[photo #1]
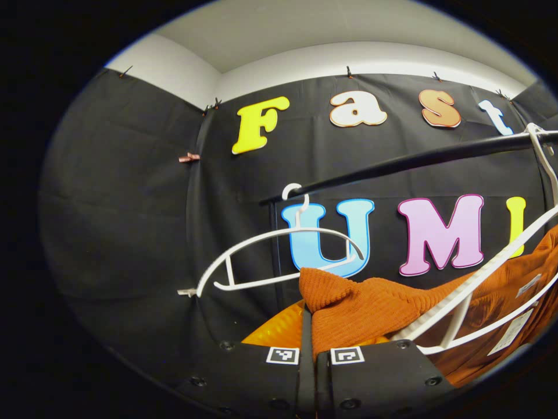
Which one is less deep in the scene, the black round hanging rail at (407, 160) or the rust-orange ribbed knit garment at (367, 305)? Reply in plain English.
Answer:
Of the black round hanging rail at (407, 160) and the rust-orange ribbed knit garment at (367, 305), the one in front from the camera's view is the rust-orange ribbed knit garment.
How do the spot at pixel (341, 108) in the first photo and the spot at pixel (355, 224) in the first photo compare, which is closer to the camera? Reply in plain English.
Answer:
The spot at pixel (341, 108) in the first photo and the spot at pixel (355, 224) in the first photo differ in depth, and the closer of them is the spot at pixel (355, 224) in the first photo.
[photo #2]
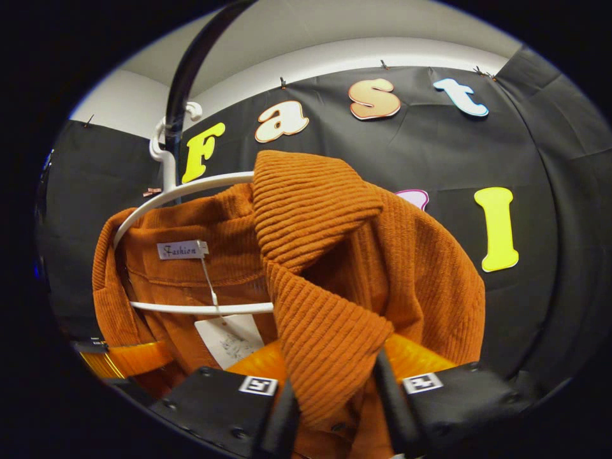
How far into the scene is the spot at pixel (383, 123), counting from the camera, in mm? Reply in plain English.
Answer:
The depth of the spot at pixel (383, 123) is 569 millimetres.
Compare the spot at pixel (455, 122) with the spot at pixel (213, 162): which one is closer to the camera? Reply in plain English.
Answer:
Measured from the camera, the closer of the spot at pixel (455, 122) and the spot at pixel (213, 162) is the spot at pixel (455, 122).
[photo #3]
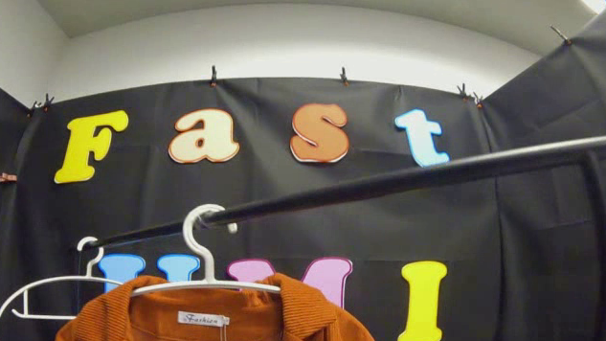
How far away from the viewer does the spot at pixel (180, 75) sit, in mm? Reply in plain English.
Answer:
The estimated depth of the spot at pixel (180, 75) from the camera is 1499 millimetres.
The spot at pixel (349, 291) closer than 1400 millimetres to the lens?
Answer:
Yes.
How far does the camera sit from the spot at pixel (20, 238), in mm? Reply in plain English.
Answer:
The depth of the spot at pixel (20, 238) is 672 millimetres.
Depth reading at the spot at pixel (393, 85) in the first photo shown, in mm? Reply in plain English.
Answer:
From where the picture was taken, the spot at pixel (393, 85) in the first photo shown is about 553 millimetres away.
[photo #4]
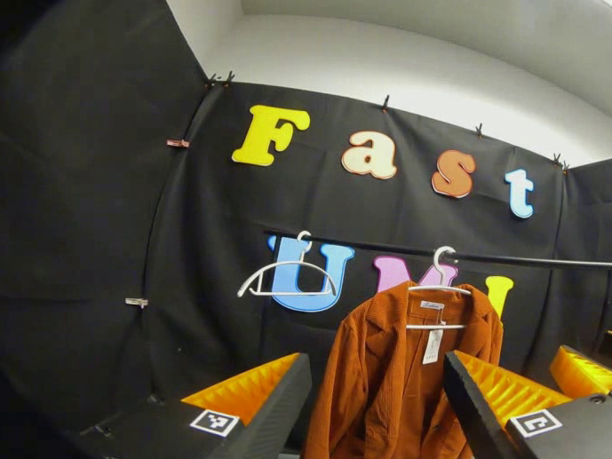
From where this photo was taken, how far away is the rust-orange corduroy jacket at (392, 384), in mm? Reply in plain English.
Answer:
The rust-orange corduroy jacket at (392, 384) lies at roughly 437 millimetres from the camera.
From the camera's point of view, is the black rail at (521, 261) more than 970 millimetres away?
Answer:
No.
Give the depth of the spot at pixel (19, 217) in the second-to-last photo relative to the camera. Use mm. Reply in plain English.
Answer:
The distance between the lens and the spot at pixel (19, 217) in the second-to-last photo is 703 millimetres.
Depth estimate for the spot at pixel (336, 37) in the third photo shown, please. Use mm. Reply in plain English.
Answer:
Along the camera's viewing axis, the spot at pixel (336, 37) in the third photo shown is 1827 millimetres out.
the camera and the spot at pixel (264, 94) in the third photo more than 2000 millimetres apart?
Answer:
No.
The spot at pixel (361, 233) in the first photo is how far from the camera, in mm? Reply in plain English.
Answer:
The spot at pixel (361, 233) in the first photo sits 542 millimetres from the camera.
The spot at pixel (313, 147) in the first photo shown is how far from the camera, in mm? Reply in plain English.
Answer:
From the lens, the spot at pixel (313, 147) in the first photo shown is about 664 millimetres away.
